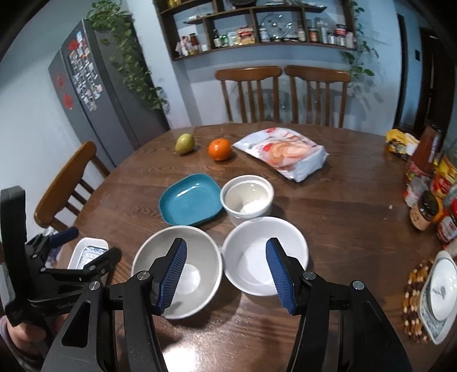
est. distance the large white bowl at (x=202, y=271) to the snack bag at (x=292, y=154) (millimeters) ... 278
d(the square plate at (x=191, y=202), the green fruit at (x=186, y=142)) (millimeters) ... 208
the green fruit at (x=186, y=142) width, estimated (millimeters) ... 55
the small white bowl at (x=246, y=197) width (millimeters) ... 85
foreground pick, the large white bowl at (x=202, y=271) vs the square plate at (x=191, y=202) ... large white bowl
